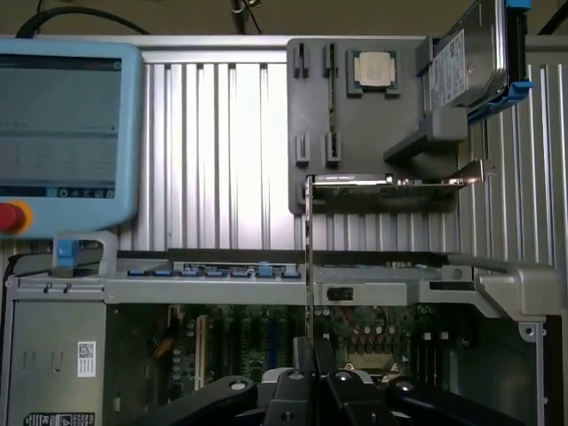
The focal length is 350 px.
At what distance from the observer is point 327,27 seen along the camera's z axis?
52.25 inches

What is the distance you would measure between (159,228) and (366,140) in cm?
27.4

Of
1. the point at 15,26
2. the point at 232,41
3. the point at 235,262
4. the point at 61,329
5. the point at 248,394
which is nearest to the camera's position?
the point at 248,394

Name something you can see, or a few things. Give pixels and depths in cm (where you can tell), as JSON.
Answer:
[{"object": "CPU", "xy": [374, 71], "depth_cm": 41.9}, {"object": "hard drive", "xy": [466, 62], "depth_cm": 33.2}, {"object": "ram", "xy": [308, 266]}, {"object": "teach pendant", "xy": [62, 133], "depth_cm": 39.4}, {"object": "grey parts tray", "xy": [373, 124], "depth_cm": 43.0}]

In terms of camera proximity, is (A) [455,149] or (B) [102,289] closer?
(B) [102,289]

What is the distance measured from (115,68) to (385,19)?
1.254 meters

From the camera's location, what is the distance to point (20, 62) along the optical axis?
1.301ft

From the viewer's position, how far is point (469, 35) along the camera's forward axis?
32.8cm

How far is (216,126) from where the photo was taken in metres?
0.433

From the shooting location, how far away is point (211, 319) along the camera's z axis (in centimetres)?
39.9

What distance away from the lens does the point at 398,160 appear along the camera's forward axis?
1.368 feet

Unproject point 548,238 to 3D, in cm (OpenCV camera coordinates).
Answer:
(33.5, 2.7, 43.6)

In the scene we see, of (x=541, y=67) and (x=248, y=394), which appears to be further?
(x=541, y=67)

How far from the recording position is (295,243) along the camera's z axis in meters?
0.429

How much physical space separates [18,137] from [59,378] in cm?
28.7

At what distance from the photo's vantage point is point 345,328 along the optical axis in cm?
40.6

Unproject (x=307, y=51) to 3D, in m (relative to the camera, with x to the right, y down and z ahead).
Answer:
(0.030, -0.202, 0.426)

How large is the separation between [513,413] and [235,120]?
0.411 m
